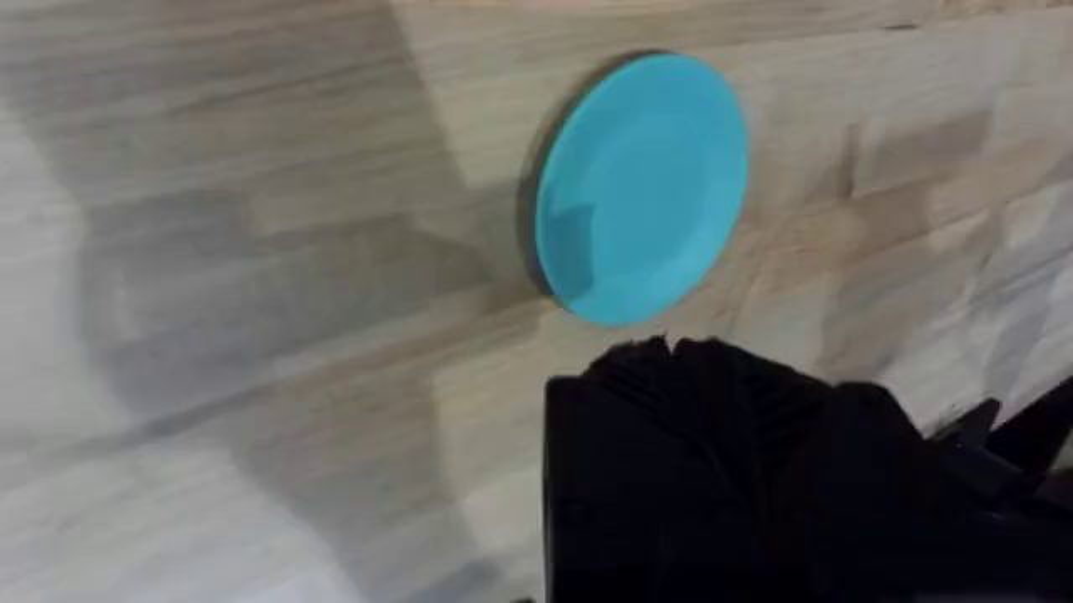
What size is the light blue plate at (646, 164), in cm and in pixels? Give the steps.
Real size ~ 11.3 cm
Edge pixels: (578, 313), (703, 64)
Size in the image = sqrt((703 - 578)**2 + (313 - 64)**2) = 279 px
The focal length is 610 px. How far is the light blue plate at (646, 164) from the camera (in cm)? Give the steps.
Depth = focal length * real size / size in the image = 610 * 11.3 / 279 = 24.7 cm
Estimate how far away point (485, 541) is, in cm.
30.6
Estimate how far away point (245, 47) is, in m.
0.17
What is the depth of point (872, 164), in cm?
35.2
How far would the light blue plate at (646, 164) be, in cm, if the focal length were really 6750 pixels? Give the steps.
Depth = focal length * real size / size in the image = 6750 * 11.3 / 279 = 273.4 cm
